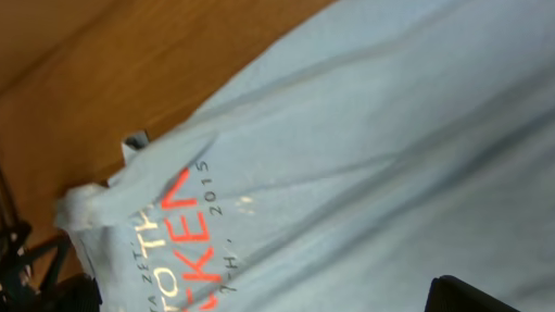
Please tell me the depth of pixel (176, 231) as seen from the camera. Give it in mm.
About 391 millimeters.

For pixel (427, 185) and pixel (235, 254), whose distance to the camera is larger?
Pixel (235, 254) is further away.

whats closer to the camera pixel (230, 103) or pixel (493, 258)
Pixel (493, 258) is nearer the lens.

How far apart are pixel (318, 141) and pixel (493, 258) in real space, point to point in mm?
About 153 millimeters, straight-line.

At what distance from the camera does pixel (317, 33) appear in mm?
The depth is 285 millimeters.

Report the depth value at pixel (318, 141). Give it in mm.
Its depth is about 299 millimeters.

